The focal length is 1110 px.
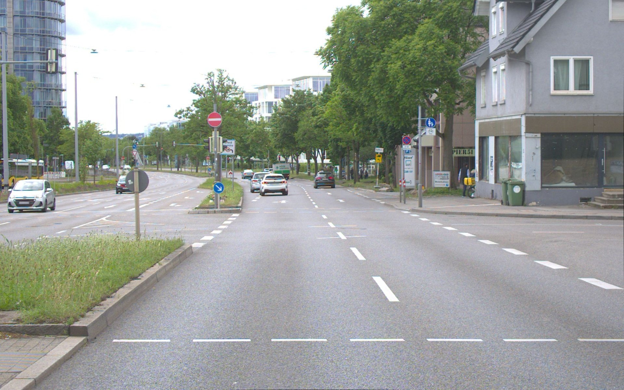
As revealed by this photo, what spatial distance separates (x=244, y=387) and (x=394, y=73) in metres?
52.9

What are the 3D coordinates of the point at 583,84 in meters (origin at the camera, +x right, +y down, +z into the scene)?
(10.71, -4.17, 43.61)

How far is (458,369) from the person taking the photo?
874cm

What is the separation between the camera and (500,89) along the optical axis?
50998 mm

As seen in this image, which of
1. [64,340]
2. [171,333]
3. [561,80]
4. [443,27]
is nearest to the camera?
[64,340]

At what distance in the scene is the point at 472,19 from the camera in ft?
193

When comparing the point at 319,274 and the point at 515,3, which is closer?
the point at 319,274

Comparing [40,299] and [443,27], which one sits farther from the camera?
[443,27]

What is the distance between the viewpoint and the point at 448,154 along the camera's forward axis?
78.3 meters

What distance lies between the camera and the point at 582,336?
34.7ft

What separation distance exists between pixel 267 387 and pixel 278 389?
13cm

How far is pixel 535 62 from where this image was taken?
43.6 m

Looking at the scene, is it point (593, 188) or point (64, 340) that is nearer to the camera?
point (64, 340)

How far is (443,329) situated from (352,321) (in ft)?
3.58

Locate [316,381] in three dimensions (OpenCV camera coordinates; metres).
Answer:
(0.05, 1.39, 8.15)

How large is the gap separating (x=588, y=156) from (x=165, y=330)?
42.2 metres

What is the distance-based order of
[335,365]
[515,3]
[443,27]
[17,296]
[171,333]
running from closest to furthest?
[335,365] → [171,333] → [17,296] → [515,3] → [443,27]

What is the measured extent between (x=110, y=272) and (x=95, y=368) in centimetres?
484

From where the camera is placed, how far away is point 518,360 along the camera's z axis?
30.2ft

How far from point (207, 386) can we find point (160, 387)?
337 millimetres

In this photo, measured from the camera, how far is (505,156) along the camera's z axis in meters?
50.1

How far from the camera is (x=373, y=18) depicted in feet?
198

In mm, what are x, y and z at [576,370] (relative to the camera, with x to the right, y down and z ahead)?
(2117, 1412, 8851)
